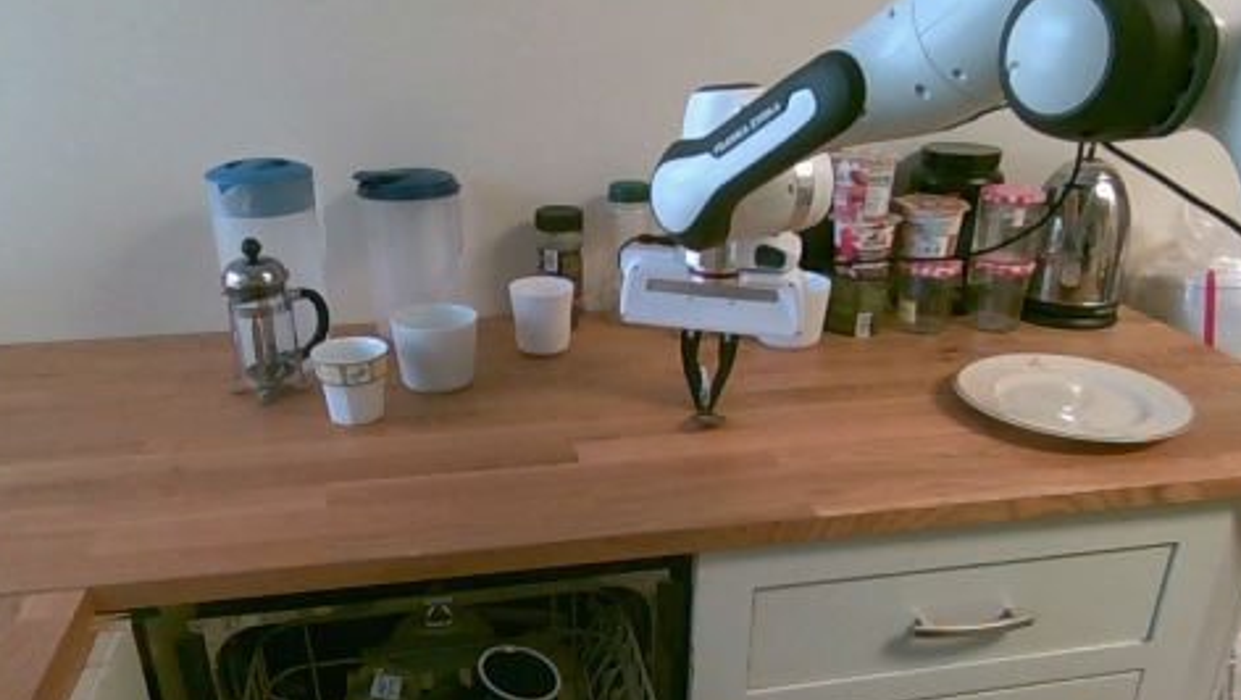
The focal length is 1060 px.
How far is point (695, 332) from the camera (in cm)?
114.3
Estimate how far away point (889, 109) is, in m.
0.781
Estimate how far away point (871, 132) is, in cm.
80.2
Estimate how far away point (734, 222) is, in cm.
93.0
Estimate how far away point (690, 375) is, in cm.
116.7
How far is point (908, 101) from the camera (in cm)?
77.3
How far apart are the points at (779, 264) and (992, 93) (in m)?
0.336
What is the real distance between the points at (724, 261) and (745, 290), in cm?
5.0
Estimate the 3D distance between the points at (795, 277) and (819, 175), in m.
0.137
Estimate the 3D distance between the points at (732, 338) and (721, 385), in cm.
5.8
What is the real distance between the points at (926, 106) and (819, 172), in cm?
19.4
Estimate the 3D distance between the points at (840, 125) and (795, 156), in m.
0.046
